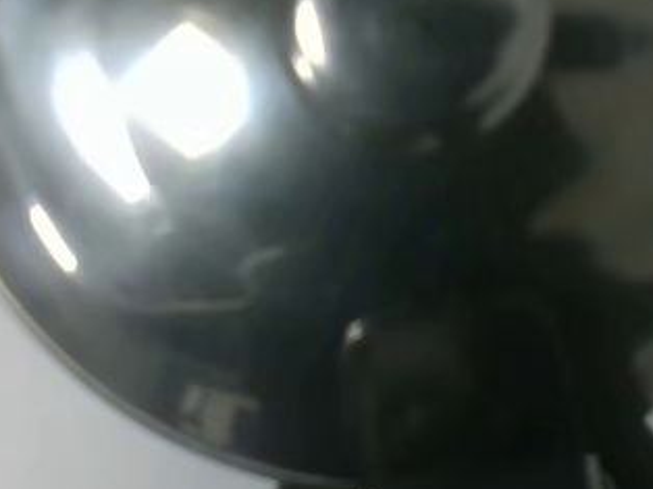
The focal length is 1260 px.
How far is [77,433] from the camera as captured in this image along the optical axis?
0.25m

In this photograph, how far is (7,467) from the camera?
0.25 metres

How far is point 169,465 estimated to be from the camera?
24.8 centimetres

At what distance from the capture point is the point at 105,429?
0.822 feet
